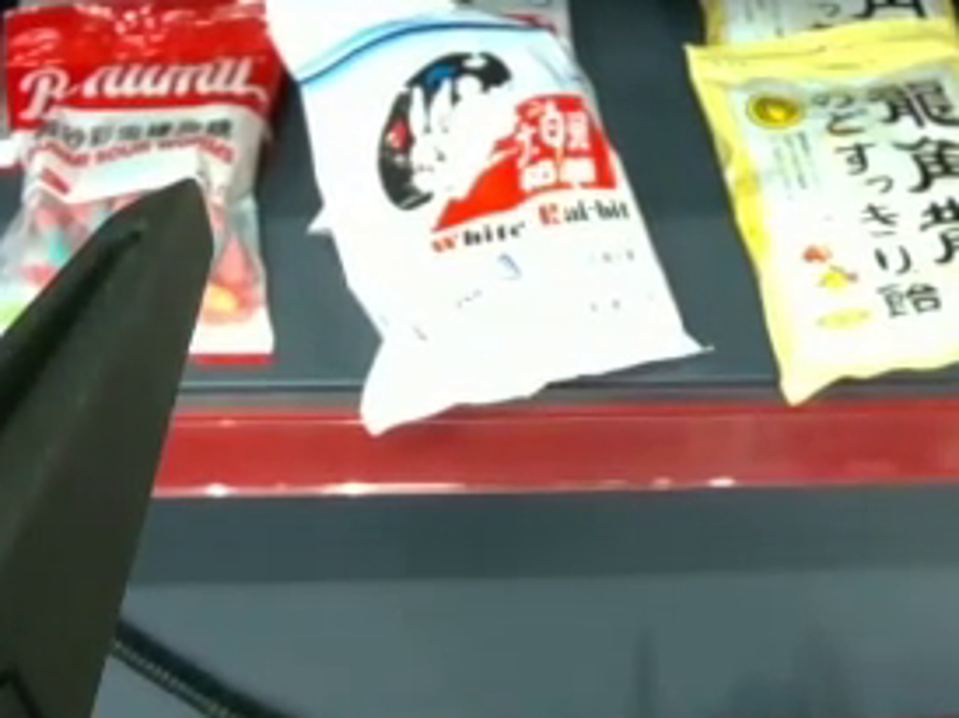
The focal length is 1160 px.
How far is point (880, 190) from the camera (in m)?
0.482
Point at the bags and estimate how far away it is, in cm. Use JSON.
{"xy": [488, 155], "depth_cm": 45.5}
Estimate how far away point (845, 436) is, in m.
0.456
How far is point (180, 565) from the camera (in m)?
0.781
